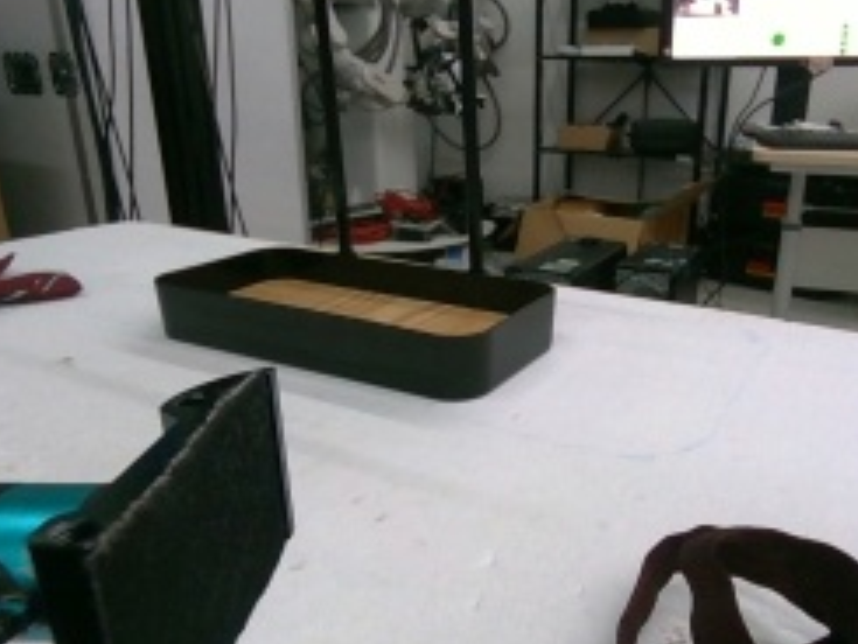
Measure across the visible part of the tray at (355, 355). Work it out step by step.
Physical span: about 21.2 cm
Opposite edges: (155, 279), (544, 350)
Span in the image = sqrt((544 - 155)^2 + (350 - 279)^2) = 395 px
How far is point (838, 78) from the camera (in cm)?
280.7
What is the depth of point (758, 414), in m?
0.319
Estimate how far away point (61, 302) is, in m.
0.458
